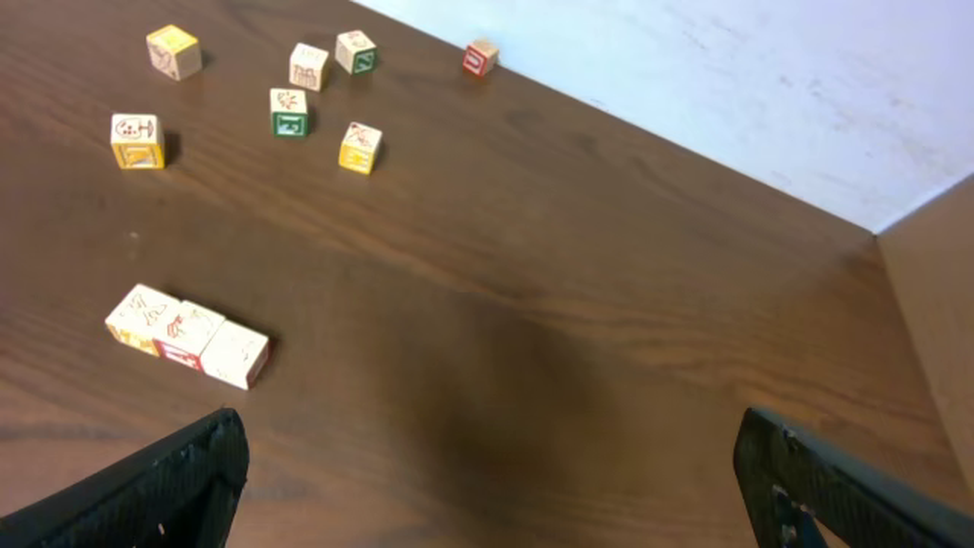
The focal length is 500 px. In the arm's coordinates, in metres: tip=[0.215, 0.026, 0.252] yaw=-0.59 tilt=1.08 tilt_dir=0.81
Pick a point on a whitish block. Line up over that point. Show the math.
Whitish block: at (146, 309)
Spot straight below the gripper: below the picture
Gap right in the picture ≈ -0.154 m
Gap up in the picture ≈ 0.134 m
Picture right, in the arm's axes = (cos(yaw), sin(yaw)) = (cos(-0.59), sin(-0.59)) = (0.831, -0.556)
Picture up, in the arm's axes = (-sin(yaw), cos(yaw)) = (0.556, 0.831)
Move = gap right × picture right + gap up × picture up = -0.154 × (0.831, -0.556) + 0.134 × (0.556, 0.831) = (-0.053, 0.197) m
New position = tip + move = (0.215, 0.026) + (-0.053, 0.197) = (0.162, 0.223) m
Length of the move = √((-0.053)² + 0.197²) = 0.204 m
Lined up before moving (within 0.02 m)? 0.204 ≥ 0.02, so no
